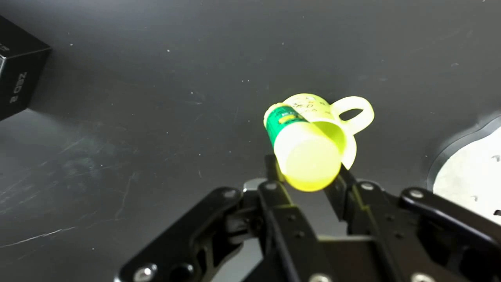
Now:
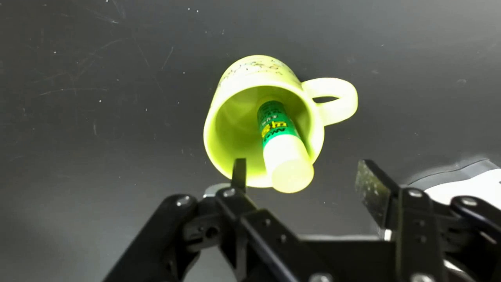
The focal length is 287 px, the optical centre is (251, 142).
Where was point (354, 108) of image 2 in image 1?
[372, 114]
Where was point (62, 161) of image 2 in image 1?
[183, 200]
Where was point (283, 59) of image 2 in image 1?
[314, 91]
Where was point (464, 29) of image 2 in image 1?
[442, 29]
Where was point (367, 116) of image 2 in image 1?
[388, 111]
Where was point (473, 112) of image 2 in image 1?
[474, 83]
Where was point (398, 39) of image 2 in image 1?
[393, 52]
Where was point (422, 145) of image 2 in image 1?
[441, 119]
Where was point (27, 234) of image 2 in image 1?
hidden
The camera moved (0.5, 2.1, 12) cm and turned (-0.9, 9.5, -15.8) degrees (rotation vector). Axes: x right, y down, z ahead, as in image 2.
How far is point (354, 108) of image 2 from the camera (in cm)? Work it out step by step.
Match in image 1: (372, 114)
Lens distortion: small
With the camera's turn undone = (372, 114) rotated by (0.9, -9.5, 15.8) degrees = (323, 137)
Disparity in x = 323 − 354 = -31 px
Pixels from centre = 323 − 251 = 72 px
Depth = (focal length × move right − pixels from centre × move ahead) / disparity = (287 × 0.5 − 72 × 12) / (-31) = (143.5 − 864) / (-31) = -720.5 / (-31) = 23.2 cm
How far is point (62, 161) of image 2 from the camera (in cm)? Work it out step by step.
Match in image 1: (183, 200)
Lens distortion: small
With the camera's turn undone = (183, 200) rotated by (0.9, -9.5, 15.8) degrees = (117, 170)
Disparity in x = 117 − 62 = 55 px
Pixels from centre = 117 − 251 = -134 px
Depth = (focal length × move right − pixels from centre × move ahead) / disparity = (287 × 0.5 − (-134) × 12) / 55 = (143.5 − (-1608)) / 55 = 1751.5 / 55 = 31.8 cm
